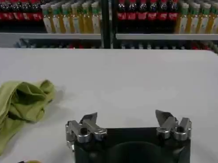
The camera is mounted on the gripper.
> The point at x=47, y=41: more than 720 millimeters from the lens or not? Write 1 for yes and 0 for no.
1
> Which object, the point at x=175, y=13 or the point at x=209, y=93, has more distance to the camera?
The point at x=175, y=13.
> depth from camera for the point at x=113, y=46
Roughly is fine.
About 1069 millimeters.
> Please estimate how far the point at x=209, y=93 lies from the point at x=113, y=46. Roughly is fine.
About 812 millimeters.
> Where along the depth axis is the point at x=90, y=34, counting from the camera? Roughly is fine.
About 1100 millimeters.
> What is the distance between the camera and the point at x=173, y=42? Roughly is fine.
About 1233 millimeters.
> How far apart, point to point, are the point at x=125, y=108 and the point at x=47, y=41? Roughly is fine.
About 1317 millimeters.
